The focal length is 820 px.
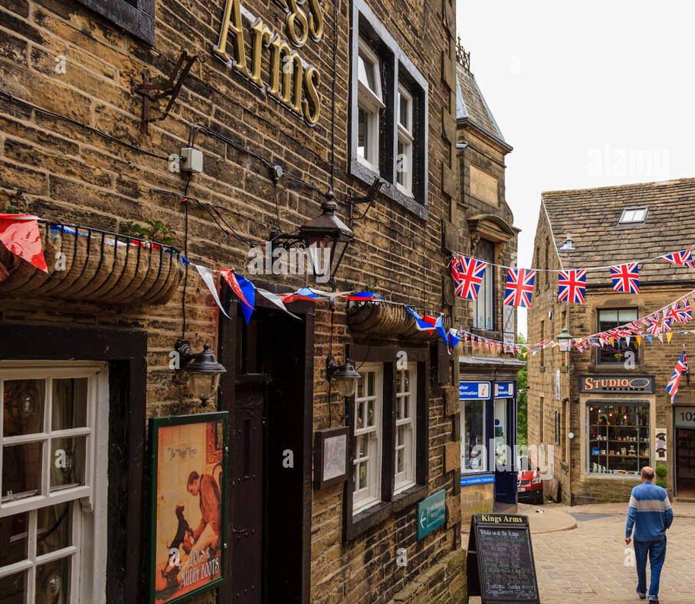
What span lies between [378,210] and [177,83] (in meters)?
3.97

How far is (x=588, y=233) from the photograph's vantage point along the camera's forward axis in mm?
26325

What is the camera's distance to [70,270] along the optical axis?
9.85 feet

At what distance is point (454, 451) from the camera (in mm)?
10436

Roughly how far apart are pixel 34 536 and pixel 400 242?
5.80 metres

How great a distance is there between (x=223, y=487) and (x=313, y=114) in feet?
10.1

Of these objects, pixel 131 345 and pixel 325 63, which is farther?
pixel 325 63

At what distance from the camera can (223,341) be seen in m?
4.83

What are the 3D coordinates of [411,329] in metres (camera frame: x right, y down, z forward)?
(0.61, 0.26, 7.98)

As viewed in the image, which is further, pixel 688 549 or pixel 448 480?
pixel 688 549

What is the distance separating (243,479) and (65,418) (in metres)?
2.26

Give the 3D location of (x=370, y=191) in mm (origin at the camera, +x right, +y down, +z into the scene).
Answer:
(205, -999, 7450)

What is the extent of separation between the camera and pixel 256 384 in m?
5.89

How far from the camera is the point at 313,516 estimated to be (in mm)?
6127

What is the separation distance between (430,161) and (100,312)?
6.82 metres

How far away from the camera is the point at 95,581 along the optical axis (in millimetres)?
3604

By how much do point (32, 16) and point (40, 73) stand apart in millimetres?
220

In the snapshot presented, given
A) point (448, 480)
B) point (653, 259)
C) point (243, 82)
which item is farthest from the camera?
point (653, 259)

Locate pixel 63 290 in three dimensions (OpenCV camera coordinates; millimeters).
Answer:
(-1078, -43, 3056)

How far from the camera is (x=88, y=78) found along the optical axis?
3.53 meters

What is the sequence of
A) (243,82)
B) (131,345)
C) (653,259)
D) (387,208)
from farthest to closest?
1. (653,259)
2. (387,208)
3. (243,82)
4. (131,345)

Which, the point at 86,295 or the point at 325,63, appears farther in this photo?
the point at 325,63

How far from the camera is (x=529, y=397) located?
31077 millimetres
